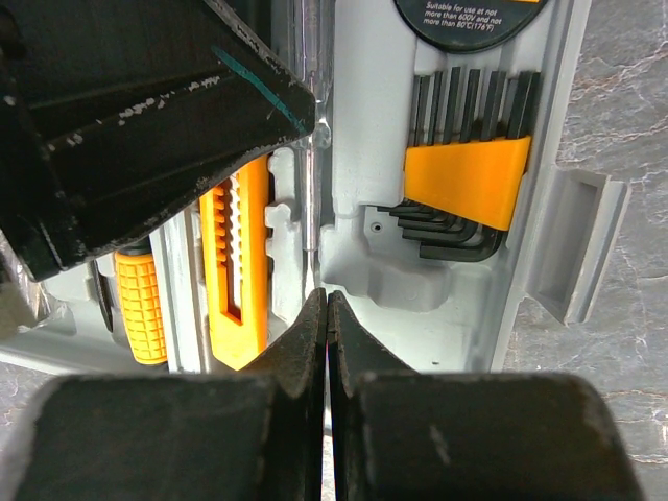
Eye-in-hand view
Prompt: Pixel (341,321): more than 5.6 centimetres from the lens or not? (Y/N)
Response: Y

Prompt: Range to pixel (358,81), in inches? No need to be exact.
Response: 5 inches

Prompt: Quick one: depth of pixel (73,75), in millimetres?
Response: 74 millimetres

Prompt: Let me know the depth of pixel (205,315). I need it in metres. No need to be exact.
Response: 0.17 metres

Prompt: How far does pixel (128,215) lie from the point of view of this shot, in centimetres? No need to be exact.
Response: 9 centimetres

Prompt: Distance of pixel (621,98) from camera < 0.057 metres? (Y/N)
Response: N

